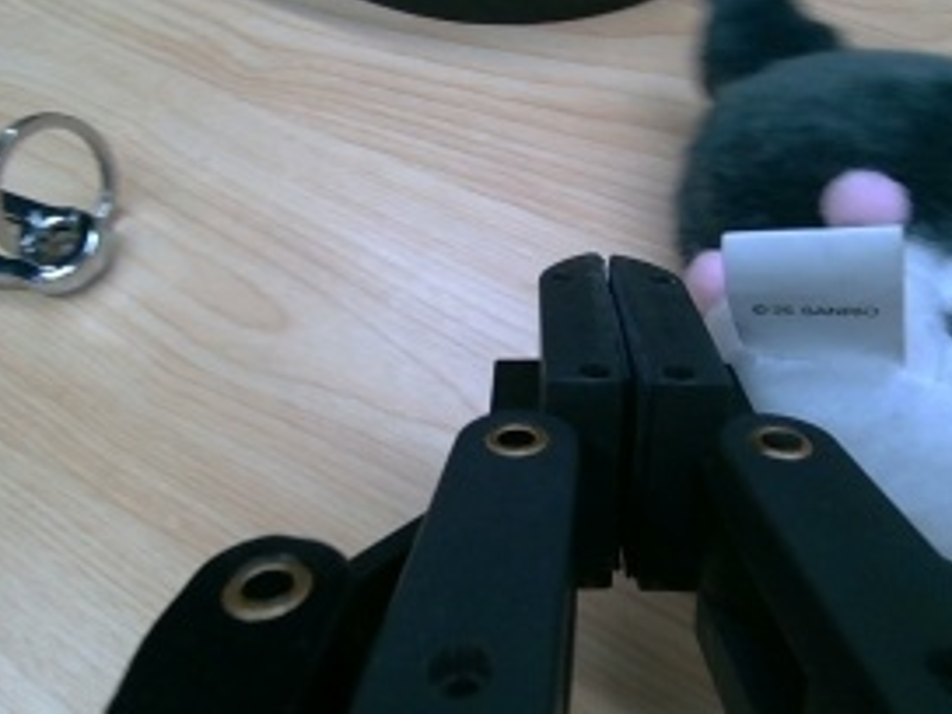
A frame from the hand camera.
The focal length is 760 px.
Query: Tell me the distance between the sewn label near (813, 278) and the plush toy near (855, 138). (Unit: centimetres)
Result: Approx. 4.6 cm
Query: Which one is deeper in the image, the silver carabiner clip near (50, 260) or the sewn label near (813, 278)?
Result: The silver carabiner clip
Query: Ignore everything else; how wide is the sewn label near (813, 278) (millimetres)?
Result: Approx. 15 mm
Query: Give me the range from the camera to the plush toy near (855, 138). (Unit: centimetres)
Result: Approx. 12.4 cm
